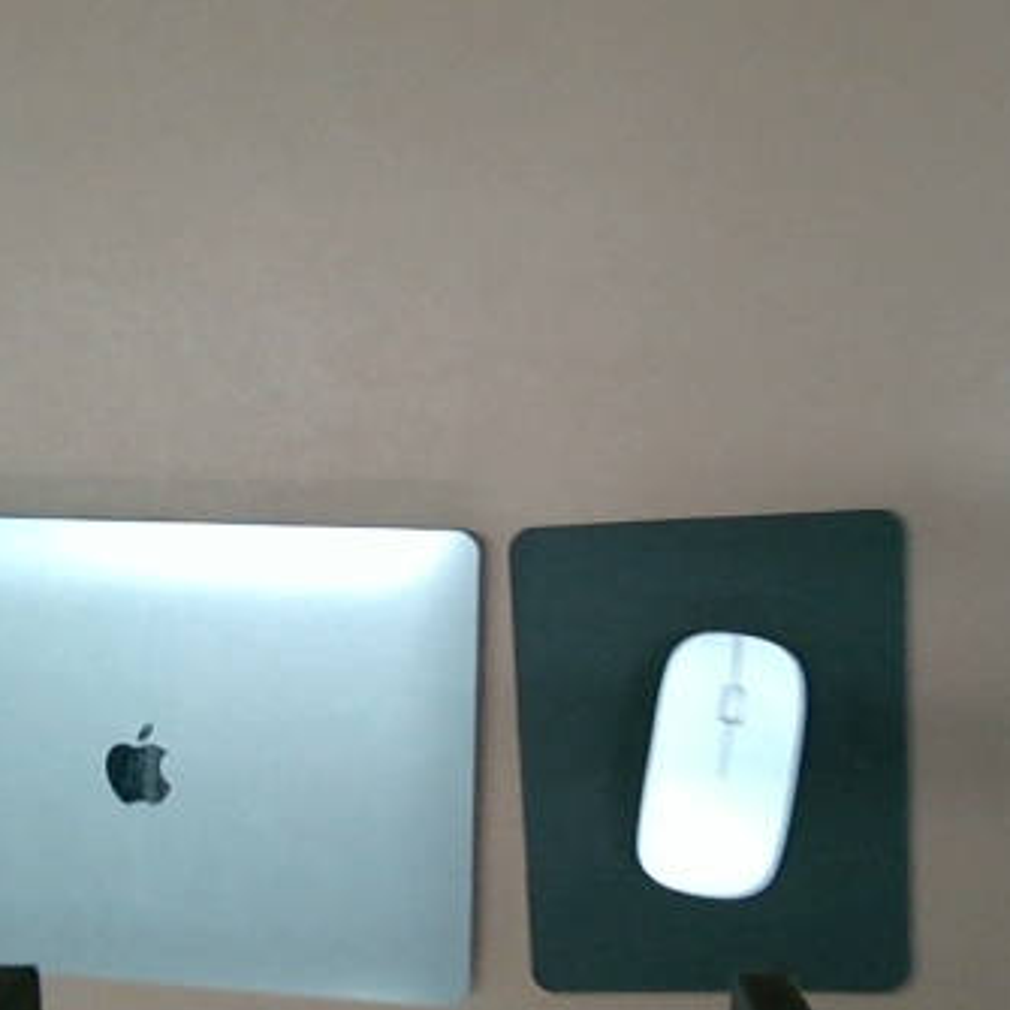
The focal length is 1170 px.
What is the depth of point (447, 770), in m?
0.507
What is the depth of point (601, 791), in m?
0.507
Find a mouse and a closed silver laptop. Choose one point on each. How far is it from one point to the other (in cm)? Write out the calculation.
Mouse: at (722, 806), depth ≈ 48.3 cm
Closed silver laptop: at (152, 761), depth ≈ 52.2 cm
Gap in the image plane ≈ 24.6 cm
Depth gap = 52.2 - 48.3 = 3.9 cm
Total distance = √(gap in the image plane² + depth gap²) = √(24.6² + 3.9²) = 24.9 cm
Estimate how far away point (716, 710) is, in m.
0.481
